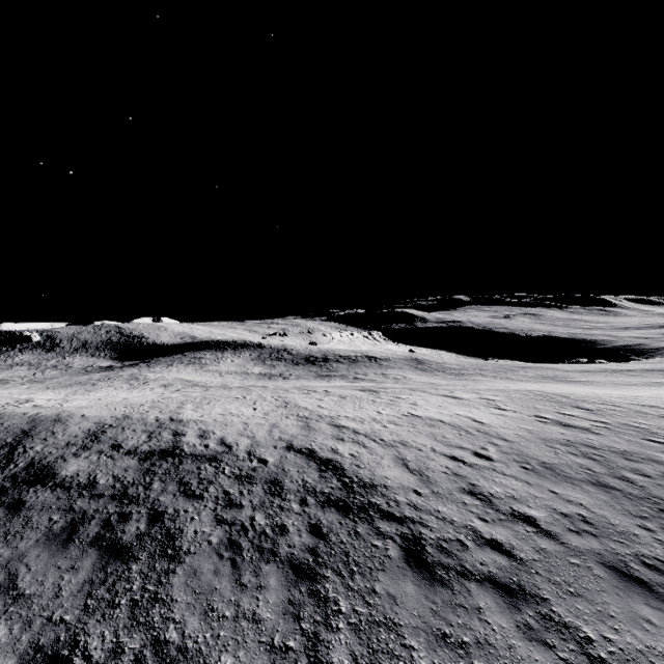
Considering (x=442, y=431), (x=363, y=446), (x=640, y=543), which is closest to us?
(x=640, y=543)

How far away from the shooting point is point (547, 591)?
6.32 meters

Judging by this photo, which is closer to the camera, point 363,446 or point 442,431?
point 363,446

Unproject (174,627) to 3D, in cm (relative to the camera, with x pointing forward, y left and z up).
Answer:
(576, 273, -512)

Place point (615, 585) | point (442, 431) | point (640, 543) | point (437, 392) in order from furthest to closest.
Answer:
point (437, 392), point (442, 431), point (640, 543), point (615, 585)

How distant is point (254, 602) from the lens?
20.3 ft

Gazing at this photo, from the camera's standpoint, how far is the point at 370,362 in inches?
2552

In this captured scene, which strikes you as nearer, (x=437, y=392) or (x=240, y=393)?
(x=437, y=392)

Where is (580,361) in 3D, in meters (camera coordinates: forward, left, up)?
(69.38, -51.92, -6.18)

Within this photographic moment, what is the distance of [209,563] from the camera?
7.06m

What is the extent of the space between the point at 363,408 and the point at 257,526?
10.4 meters

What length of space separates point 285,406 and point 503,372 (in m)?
45.8

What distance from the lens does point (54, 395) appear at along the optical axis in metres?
34.1

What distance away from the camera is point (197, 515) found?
28.1 ft

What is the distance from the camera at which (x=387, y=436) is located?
13.4 metres

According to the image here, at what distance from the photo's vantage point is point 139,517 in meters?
8.53

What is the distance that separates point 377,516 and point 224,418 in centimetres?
944

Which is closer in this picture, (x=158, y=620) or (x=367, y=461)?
(x=158, y=620)

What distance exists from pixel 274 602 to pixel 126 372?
193 feet

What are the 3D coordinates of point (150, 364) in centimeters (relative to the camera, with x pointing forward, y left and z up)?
(6738, 3674, -663)

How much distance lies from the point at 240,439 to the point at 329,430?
3639 millimetres

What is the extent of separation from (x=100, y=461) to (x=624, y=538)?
593 inches

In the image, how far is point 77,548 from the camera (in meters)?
7.57
